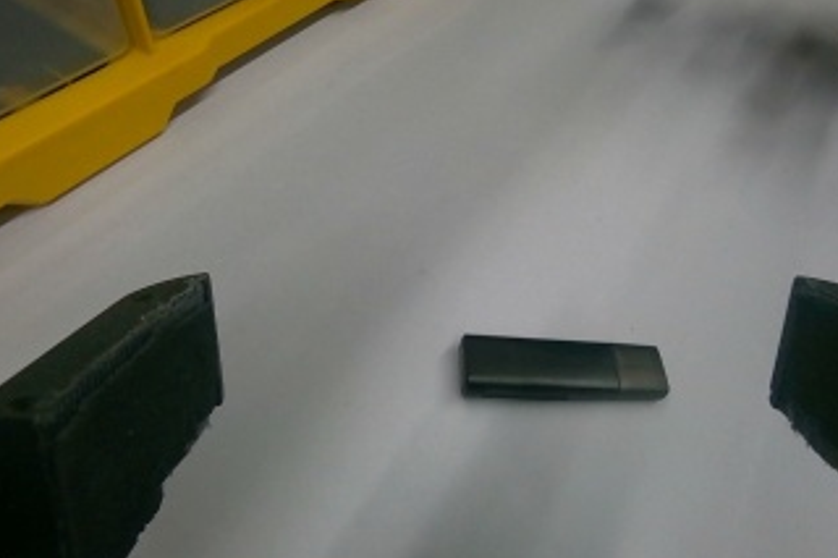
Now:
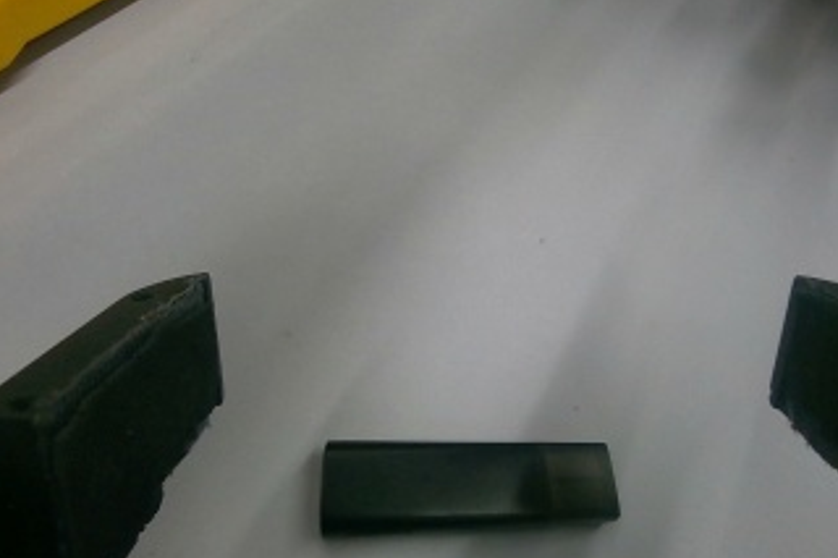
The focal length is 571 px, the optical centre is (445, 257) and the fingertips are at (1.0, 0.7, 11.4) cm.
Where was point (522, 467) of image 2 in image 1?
[599, 358]
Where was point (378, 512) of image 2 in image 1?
[504, 378]
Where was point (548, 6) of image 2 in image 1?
[591, 52]
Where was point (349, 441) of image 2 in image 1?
[479, 334]
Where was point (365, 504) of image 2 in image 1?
[494, 372]
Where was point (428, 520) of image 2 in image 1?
[537, 385]
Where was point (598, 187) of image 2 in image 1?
[637, 186]
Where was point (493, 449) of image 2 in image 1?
[576, 346]
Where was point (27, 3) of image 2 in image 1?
[226, 40]
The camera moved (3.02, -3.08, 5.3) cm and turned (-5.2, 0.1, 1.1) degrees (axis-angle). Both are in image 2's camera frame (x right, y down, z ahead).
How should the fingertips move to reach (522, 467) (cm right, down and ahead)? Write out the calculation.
Match in image 1: (599, 358)
Lens distortion: small
With the camera's turn undone = (599, 358) rotated by (5.2, -0.1, -1.1) degrees = (598, 302)
Parallax in y = 302 - 467 = -165 px
Pixels from centre = 302 - 257 = 45 px
Depth = (focal length · move down - pixels from centre · move ahead) / parallax = (571 · (-3.08) - 45 · 5.3) / (-165) = (-1758.68 - 238.5) / (-165) = -1997.18 / (-165) = 12.1 cm
Right of the camera = (x - centre x) · depth / focal length = (522 - 445) · 12.1 / 571 = 1.6 cm
Down from the camera = (y - centre y) · depth / focal length = (467 - 257) · 12.1 / 571 = 4.5 cm
Offset = (right, down, depth) - fingertips = (1.6, 4.5, 12.1) - (1.0, 0.7, 11.4) = (0.6, 3.8, 0.7) cm
Between the fingers? no
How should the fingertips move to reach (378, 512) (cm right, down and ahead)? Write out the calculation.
Match in image 1: (504, 378)
Lens distortion: small
With the camera's turn undone = (504, 378) rotated by (5.2, -0.1, -1.1) degrees = (504, 324)
Parallax in y = 324 - 512 = -188 px
Pixels from centre = 324 - 257 = 67 px
Depth = (focal length · move down - pixels from centre · move ahead) / parallax = (571 · (-3.08) - 67 · 5.3) / (-188) = (-1758.68 - 355.1) / (-188) = -2113.78 / (-188) = 11.2 cm
Right of the camera = (x - centre x) · depth / focal length = (378 - 445) · 11.2 / 571 = -1.3 cm
Down from the camera = (y - centre y) · depth / focal length = (512 - 257) · 11.2 / 571 = 5.0 cm
Offset = (right, down, depth) - fingertips = (-1.3, 5.0, 11.2) - (1.0, 0.7, 11.4) = (-2.3, 4.3, -0.2) cm
Between the fingers? no
